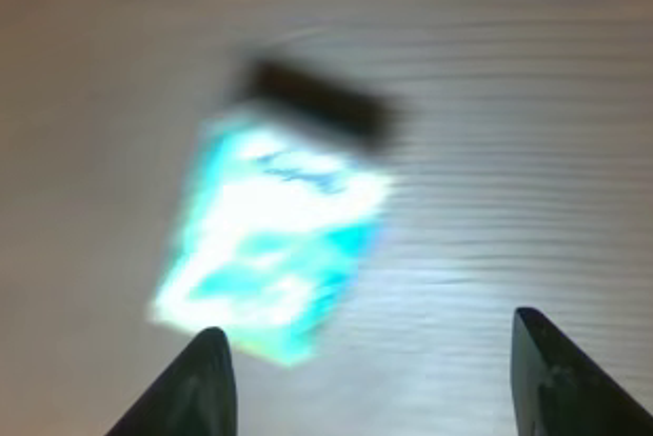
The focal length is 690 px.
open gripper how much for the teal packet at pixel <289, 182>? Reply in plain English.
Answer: For the teal packet at pixel <289, 182>, the width is 64 mm.
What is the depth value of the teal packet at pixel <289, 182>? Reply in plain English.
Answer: From the lens, the teal packet at pixel <289, 182> is about 218 mm away.
